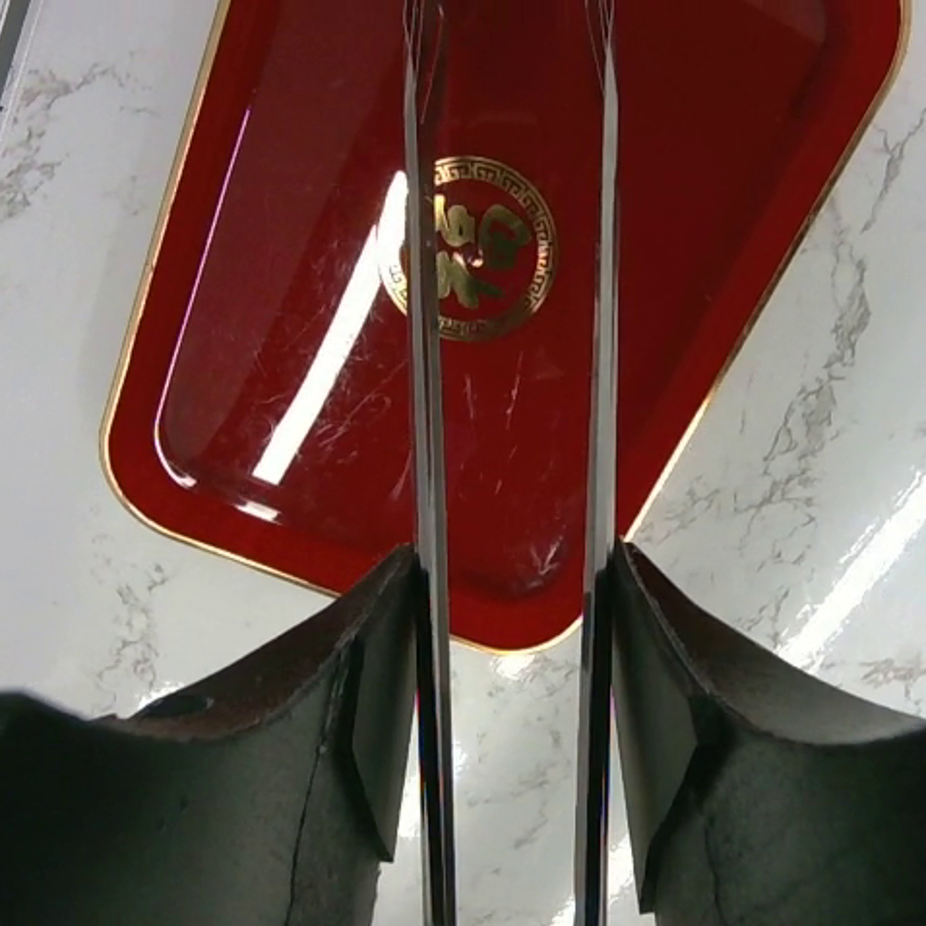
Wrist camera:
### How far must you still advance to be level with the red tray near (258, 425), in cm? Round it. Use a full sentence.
The remaining forward travel before the fingers are even with the red tray near (258, 425) is 9 centimetres.

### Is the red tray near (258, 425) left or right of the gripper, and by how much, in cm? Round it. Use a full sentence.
In the left-right direction, the red tray near (258, 425) is displaced from the claw by 9 centimetres to the left.

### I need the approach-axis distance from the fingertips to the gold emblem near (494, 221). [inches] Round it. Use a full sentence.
The forward distance from the fingertips along the approach axis to the gold emblem near (494, 221) is 5 inches.

